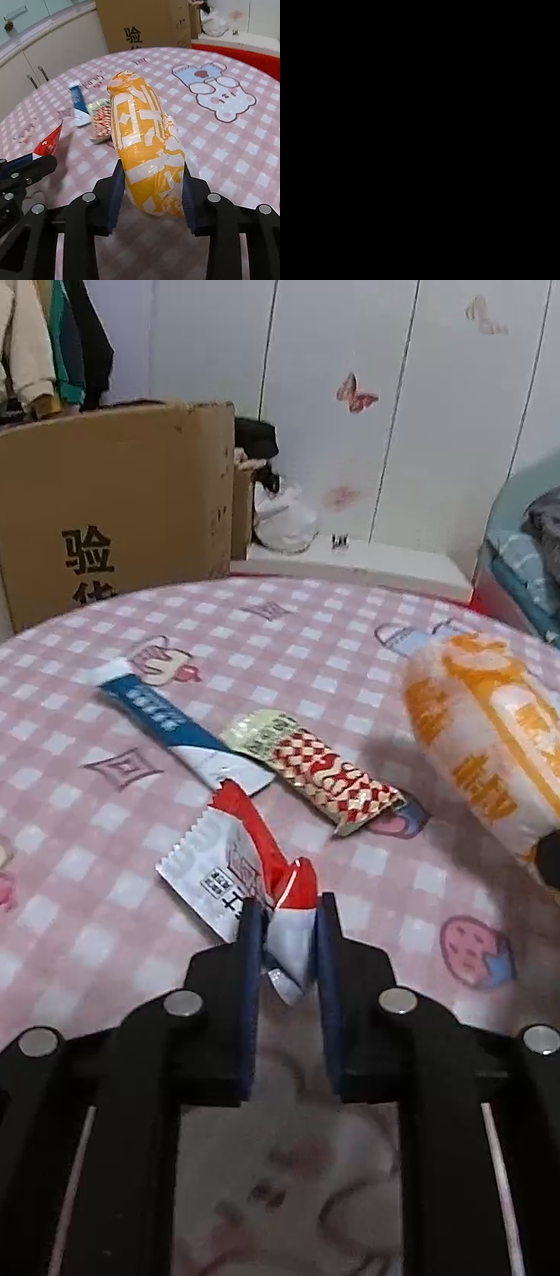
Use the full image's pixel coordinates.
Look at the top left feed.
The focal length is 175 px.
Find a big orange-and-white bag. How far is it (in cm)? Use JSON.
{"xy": [145, 140], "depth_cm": 11.1}
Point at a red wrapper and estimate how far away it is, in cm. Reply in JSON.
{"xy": [49, 142], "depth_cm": 14.7}
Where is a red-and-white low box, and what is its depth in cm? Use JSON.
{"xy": [241, 52], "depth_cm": 97.2}
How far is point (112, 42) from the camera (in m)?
0.97
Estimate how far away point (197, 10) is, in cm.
98.6
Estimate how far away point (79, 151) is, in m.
0.18
